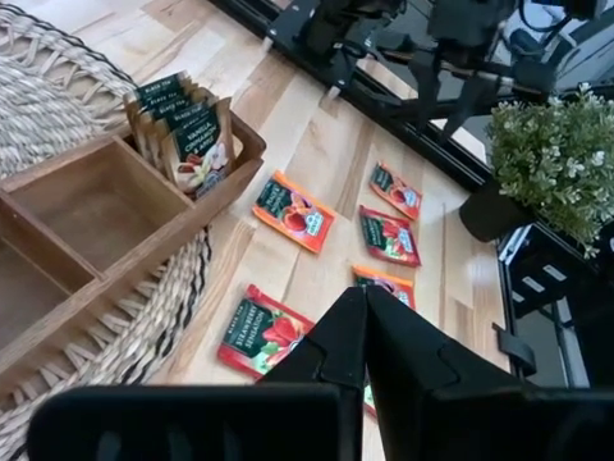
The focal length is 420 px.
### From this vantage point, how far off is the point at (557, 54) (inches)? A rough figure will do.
I'd estimate 131 inches.

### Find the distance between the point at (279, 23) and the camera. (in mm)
The point at (279, 23) sits about 546 millimetres away.

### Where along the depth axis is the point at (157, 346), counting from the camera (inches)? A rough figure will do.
It's about 10 inches away.

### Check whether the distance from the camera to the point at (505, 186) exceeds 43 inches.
No.

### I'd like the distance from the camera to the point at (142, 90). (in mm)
Maybe 278 millimetres.

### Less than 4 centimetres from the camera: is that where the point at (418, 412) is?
No.

